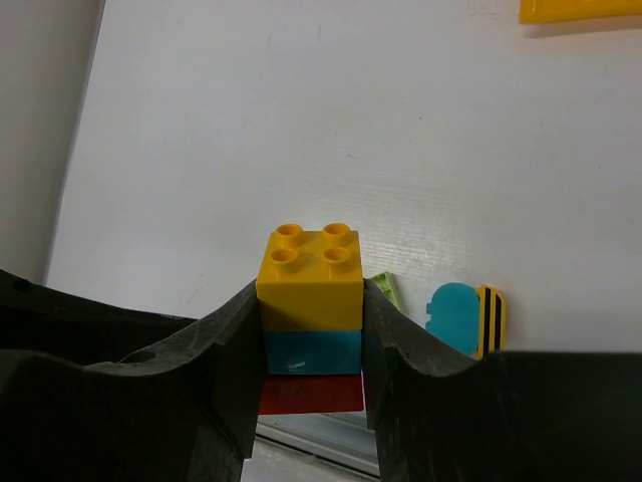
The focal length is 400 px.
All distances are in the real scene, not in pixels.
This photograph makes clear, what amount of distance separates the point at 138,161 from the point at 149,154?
21 millimetres

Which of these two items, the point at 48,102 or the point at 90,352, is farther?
the point at 48,102

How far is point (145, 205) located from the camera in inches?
19.79

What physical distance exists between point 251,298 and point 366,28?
387mm

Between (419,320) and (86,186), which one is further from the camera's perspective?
(86,186)

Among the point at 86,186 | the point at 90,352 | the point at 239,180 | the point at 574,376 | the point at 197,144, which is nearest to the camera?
the point at 574,376

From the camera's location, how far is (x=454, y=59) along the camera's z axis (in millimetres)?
377

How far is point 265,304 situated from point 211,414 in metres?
0.05

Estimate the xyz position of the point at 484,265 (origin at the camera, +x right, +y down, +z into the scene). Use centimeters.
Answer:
(13.5, 2.4, 34.4)

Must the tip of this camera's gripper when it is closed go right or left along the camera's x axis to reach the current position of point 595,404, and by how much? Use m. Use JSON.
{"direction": "right", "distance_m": 0.027}

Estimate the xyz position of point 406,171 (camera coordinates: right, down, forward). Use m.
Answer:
(0.074, -0.065, 0.381)

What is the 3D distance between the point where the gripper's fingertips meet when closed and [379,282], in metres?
0.22

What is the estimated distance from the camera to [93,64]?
1.904 feet

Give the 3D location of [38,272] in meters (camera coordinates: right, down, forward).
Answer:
(-0.444, 0.052, 0.593)

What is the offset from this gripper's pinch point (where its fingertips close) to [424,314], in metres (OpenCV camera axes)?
(0.092, 0.050, 0.208)

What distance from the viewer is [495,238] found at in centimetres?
34.4

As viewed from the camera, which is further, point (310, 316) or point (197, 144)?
point (197, 144)

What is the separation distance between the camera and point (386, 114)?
1.298 feet

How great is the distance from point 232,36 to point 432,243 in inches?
13.97

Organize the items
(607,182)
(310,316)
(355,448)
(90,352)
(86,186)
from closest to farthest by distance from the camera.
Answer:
1. (310,316)
2. (90,352)
3. (607,182)
4. (355,448)
5. (86,186)

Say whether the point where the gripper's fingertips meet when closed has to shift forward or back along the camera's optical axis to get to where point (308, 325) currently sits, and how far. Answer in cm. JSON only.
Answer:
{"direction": "back", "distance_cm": 2.9}

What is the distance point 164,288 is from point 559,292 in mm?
419

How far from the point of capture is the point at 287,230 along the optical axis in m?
0.14

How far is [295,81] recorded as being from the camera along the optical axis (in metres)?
0.44

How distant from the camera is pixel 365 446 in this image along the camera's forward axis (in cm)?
37.2

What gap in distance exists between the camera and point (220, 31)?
1.615 ft

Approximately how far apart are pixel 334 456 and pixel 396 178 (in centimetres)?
27.7
